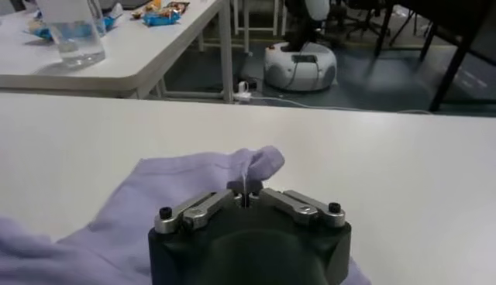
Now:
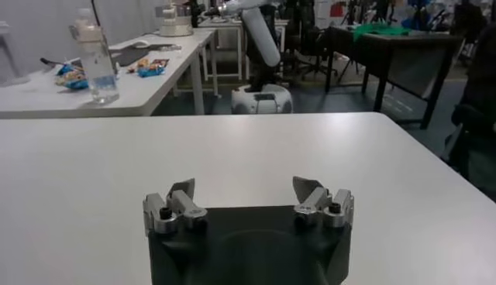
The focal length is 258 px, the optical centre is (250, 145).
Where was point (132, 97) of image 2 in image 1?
[124, 58]
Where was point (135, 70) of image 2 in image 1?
[141, 16]
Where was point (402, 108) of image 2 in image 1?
[473, 83]
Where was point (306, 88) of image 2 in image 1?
[352, 50]
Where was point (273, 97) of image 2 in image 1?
[314, 60]
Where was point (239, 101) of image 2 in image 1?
[274, 62]
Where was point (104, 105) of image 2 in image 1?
[74, 71]
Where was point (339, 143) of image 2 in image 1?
out of view
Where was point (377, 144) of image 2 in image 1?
out of view
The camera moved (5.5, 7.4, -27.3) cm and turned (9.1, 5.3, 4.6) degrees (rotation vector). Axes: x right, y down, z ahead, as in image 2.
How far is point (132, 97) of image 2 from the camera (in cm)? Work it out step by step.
Match in image 1: (124, 58)
Lens distortion: small
Without the rotation = (124, 58) rotated by (-9.1, -5.3, -4.6) degrees = (93, 110)
Parallax in x = 93 − 132 = -39 px
Pixels from centre = 93 − 250 = -157 px
Depth = (focal length × move right − pixels from centre × move ahead) ÷ parallax = (258 × 5.5 − (-157) × (-27.3)) ÷ (-39) = (1419 − 4286.1) ÷ (-39) = -2867.1 ÷ (-39) = 73.5 cm
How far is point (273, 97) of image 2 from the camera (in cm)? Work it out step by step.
Match in image 1: (314, 60)
Lens distortion: small
Without the rotation = (314, 60) rotated by (-9.1, -5.3, -4.6) degrees = (282, 101)
Parallax in x = 282 − 273 = 9 px, too small to triangulate
Estimated depth ≈ 229.4 cm
